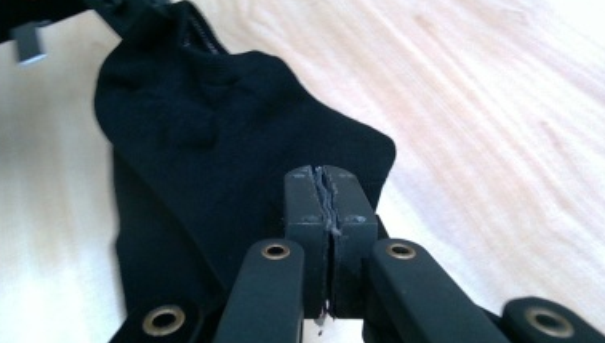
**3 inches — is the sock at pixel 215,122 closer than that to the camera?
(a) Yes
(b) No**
b

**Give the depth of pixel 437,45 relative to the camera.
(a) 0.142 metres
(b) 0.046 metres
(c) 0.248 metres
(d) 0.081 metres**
c

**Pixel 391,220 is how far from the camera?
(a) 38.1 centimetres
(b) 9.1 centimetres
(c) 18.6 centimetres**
c

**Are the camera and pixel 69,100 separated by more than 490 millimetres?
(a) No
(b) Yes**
a

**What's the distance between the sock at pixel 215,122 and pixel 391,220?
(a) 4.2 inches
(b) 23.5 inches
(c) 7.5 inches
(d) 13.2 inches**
a

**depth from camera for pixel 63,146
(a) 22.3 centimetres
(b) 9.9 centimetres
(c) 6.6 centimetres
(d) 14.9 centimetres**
a

